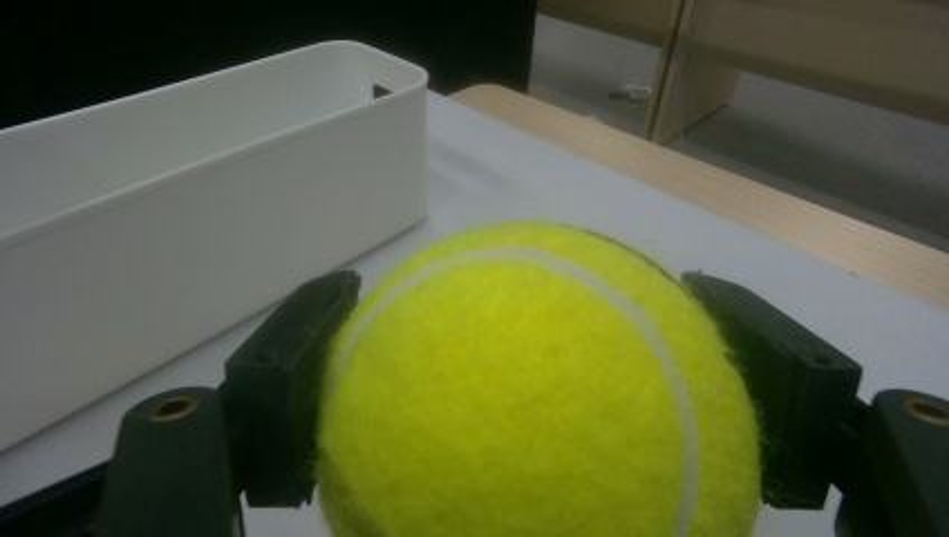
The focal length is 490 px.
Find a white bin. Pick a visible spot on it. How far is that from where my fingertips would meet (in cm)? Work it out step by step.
Where the fingertips would meet: at (512, 305), depth ≈ 11.2 cm
White bin: at (204, 213), depth ≈ 21.1 cm
Forward = object depth - fingertip depth = 21.1 - 11.2 = 9.9 cm
Right of the fingertips ≈ -12.6 cm
Down from the fingertips ≈ -3.3 cm
Total distance = √(forward² + right² + down²) = √(9.9² + (-12.6)² + (-3.3)²) = 16.4 cm
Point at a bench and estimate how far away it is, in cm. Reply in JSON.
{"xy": [538, 182], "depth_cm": 36.2}
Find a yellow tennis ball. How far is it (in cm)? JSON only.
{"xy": [538, 388], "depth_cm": 5.3}
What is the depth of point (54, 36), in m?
0.82
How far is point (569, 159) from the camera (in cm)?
38.6
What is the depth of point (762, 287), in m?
0.28
